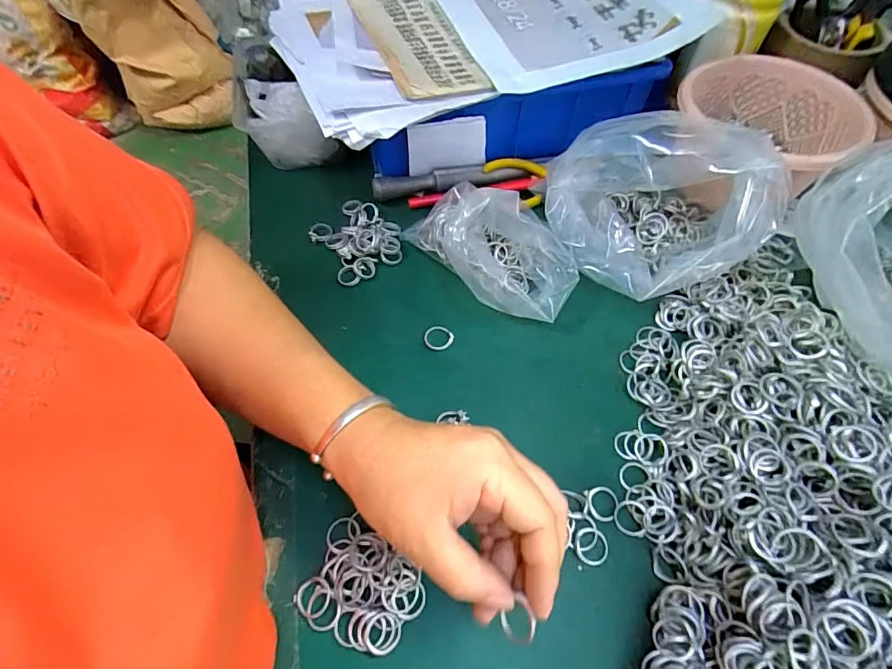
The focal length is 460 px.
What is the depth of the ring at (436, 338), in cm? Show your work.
Edge pixels: (422, 338), (455, 338)
True size ≈ 2.6 cm
Size in pixels = 455 − 422 = 33 px
Depth = focal length × true size / size in pixels = 460 × 2.6 / 33 = 36.2 cm
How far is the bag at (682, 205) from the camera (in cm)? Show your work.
Edge pixels: (544, 202), (790, 202)
True size ≈ 19.5 cm
Size in pixels = 790 − 544 = 246 px
Depth = focal length × true size / size in pixels = 460 × 19.5 / 246 = 36.5 cm
